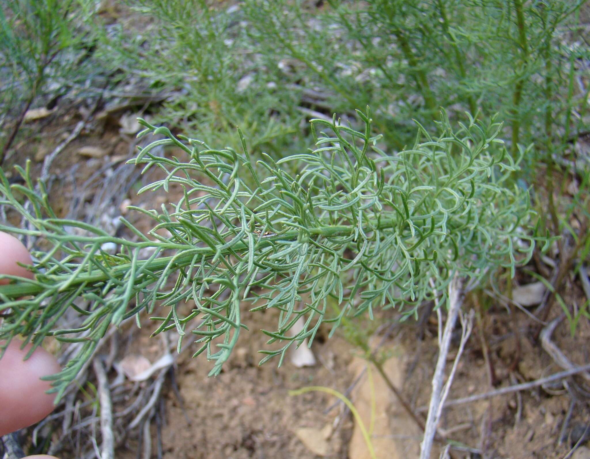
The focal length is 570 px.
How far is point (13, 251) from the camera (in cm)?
32.3
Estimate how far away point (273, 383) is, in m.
0.536
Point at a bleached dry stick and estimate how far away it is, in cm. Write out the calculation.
Position in the image: (441, 366)
Edge pixels: (423, 458), (457, 278)
Size in the image = sqrt((457 - 423)^2 + (458 - 278)^2) = 183 px
Actual size: about 13.3 cm
Depth = focal length * actual size / size in the image = 570 * 13.3 / 183 = 41.4 cm
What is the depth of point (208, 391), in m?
0.529
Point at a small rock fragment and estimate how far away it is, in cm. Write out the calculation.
Position in the image: (302, 350)
Edge pixels: (297, 319), (304, 366)
Size in the image = sqrt((304 - 297)^2 + (366 - 319)^2) = 48 px
Actual size: about 4.4 cm
Depth = focal length * actual size / size in the image = 570 * 4.4 / 48 = 52.2 cm
